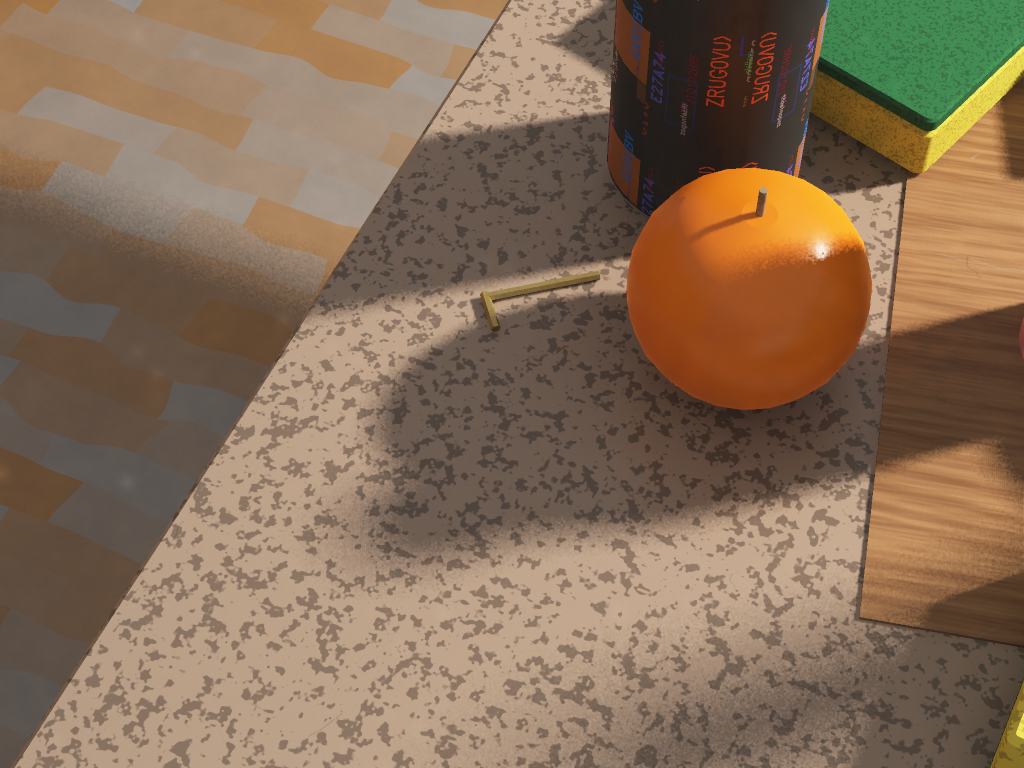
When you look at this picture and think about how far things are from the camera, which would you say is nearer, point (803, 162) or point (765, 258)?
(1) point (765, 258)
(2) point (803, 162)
(1) point (765, 258)
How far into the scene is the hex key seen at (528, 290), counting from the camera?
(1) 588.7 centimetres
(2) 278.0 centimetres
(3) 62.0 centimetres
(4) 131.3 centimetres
(3) 62.0 centimetres
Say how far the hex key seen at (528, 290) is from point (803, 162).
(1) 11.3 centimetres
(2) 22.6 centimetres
(1) 11.3 centimetres
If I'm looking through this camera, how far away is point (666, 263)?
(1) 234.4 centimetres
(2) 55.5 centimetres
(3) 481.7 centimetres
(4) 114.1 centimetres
(2) 55.5 centimetres
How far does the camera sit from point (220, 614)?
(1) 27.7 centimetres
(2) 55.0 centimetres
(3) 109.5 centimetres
(2) 55.0 centimetres
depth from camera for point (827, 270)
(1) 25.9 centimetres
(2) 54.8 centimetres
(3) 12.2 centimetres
(2) 54.8 centimetres
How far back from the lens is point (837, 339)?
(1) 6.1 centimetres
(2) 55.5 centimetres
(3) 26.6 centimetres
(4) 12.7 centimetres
(2) 55.5 centimetres
